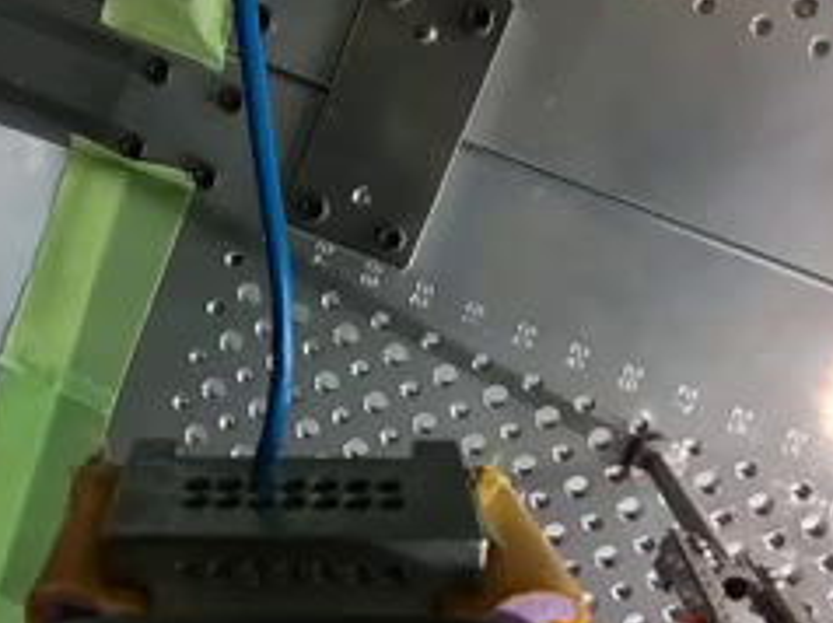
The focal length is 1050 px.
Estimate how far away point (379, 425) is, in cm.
40.0
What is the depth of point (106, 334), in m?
0.413
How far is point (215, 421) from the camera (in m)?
0.411
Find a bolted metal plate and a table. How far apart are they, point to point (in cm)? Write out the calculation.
Bolted metal plate: at (397, 117), depth ≈ 37.6 cm
Table: at (757, 78), depth ≈ 35.7 cm
Offset across the image ≈ 11.9 cm
Depth offset = 37.6 − 35.7 = 1.9 cm
Distance = √(offset across the image² + depth offset²) = √(11.9² + 1.9²) = 12.1 cm
